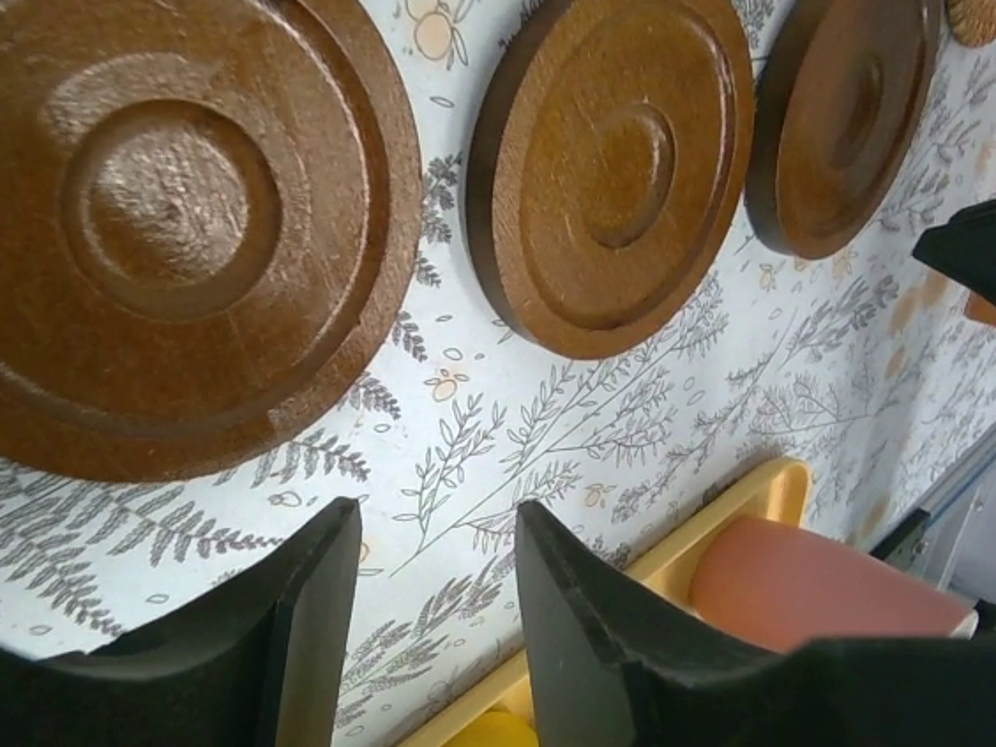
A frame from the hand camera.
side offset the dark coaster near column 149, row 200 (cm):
5 to the left
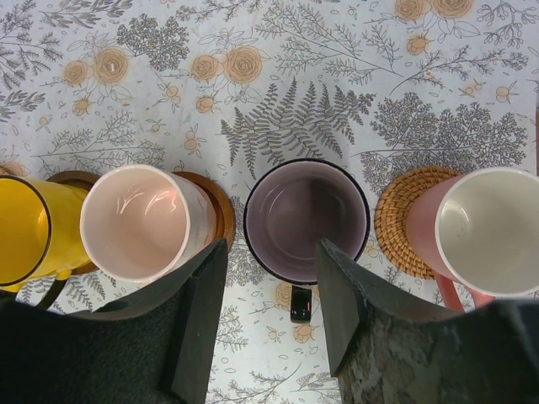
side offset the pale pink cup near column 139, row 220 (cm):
13 to the left
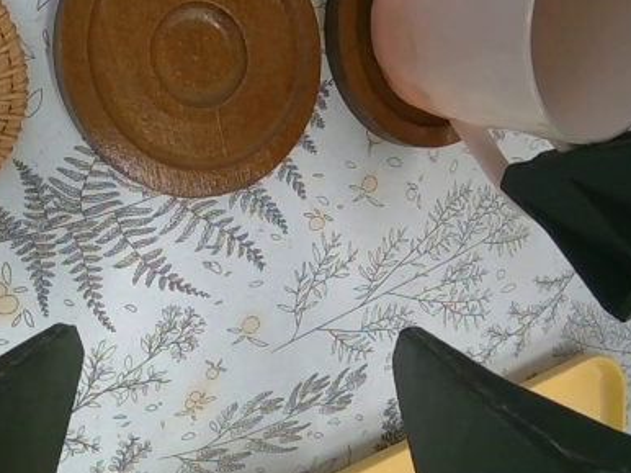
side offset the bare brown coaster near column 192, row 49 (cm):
2 to the left
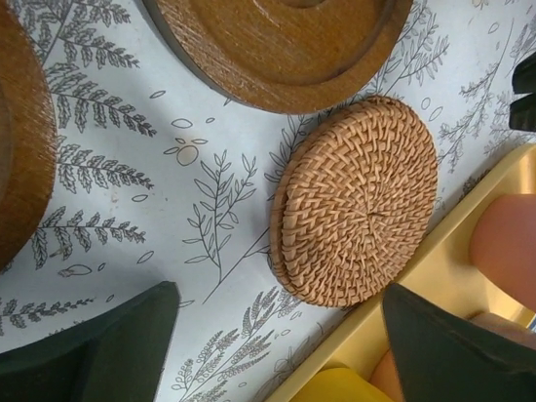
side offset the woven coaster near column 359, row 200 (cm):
4 to the right
